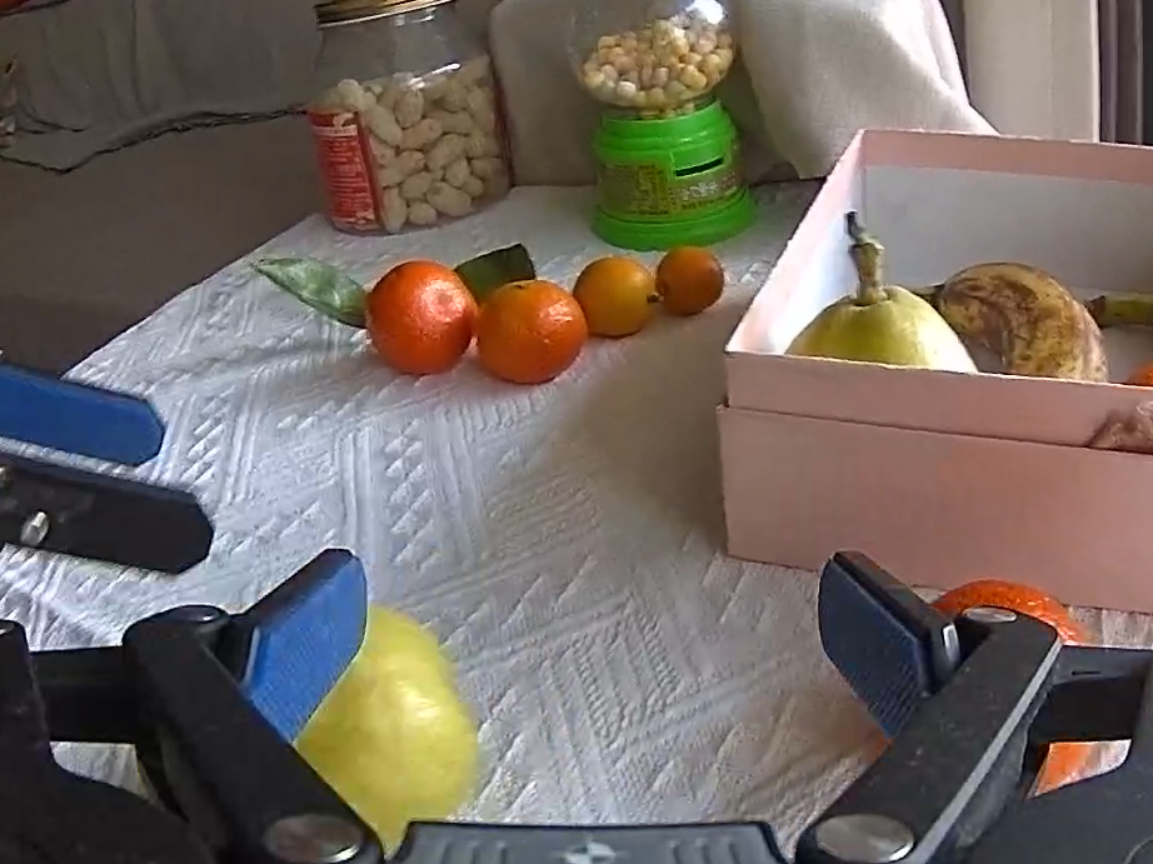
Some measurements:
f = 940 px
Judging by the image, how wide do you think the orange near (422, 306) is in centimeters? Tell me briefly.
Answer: About 4.5 centimeters across.
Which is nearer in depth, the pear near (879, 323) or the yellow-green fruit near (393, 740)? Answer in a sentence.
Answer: It looks like the yellow-green fruit is nearer.
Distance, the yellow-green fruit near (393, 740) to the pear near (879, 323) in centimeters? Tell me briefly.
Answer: About 16.1 centimeters, straight-line.
